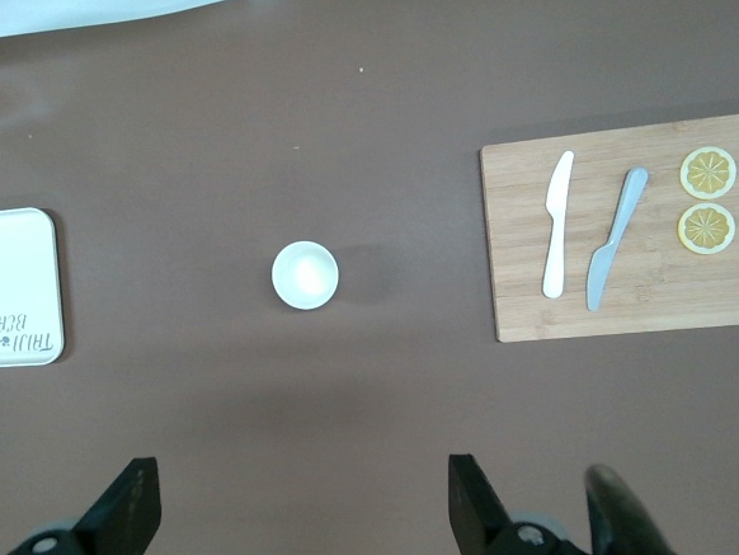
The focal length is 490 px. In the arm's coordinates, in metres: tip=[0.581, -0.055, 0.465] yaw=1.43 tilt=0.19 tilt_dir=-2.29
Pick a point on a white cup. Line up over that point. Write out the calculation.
White cup: pixel (305, 269)
Where the gripper would land: (382, 324)
Gap right in the picture ≈ -0.085 m
Gap up in the picture ≈ 0.071 m
Picture right, in the arm's axes = (cos(yaw), sin(yaw)) = (cos(1.43), sin(1.43)) = (0.140, 0.990)
Picture up, in the arm's axes = (-sin(yaw), cos(yaw)) = (-0.990, 0.140)
Move = gap right × picture right + gap up × picture up = -0.085 × (0.140, 0.990) + 0.071 × (-0.990, 0.140) = (-0.082, -0.074) m
Goal = tip + move = (0.581, -0.055) + (-0.082, -0.074) = (0.499, -0.129) m
Length of the move = √((-0.082)² + (-0.074)²) = 0.110 m
Already lined up (within 0.02 m)? 0.110 ≥ 0.02, so no
